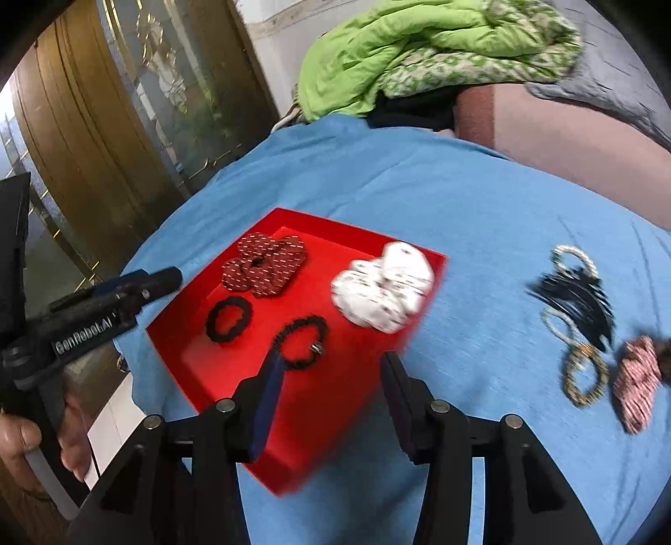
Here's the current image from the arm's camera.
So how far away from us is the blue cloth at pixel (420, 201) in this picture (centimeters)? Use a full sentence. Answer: Looking through the camera, the blue cloth at pixel (420, 201) is about 33.0 cm away.
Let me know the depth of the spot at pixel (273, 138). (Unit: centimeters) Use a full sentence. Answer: The z-distance from the camera to the spot at pixel (273, 138) is 65.4 cm.
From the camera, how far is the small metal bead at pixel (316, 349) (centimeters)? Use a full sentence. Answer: The scene depth at the small metal bead at pixel (316, 349) is 21.5 cm.
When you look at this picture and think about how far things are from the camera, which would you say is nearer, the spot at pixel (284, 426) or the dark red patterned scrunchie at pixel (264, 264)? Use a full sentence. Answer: The spot at pixel (284, 426) and the dark red patterned scrunchie at pixel (264, 264) differ in depth, and the closer of them is the spot at pixel (284, 426).
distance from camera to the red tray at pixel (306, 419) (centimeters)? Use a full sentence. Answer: The red tray at pixel (306, 419) has a depth from the camera of 18.3 cm.
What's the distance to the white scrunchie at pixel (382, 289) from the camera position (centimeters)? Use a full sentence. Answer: From the viewpoint of this photo, the white scrunchie at pixel (382, 289) is 20.8 cm away.
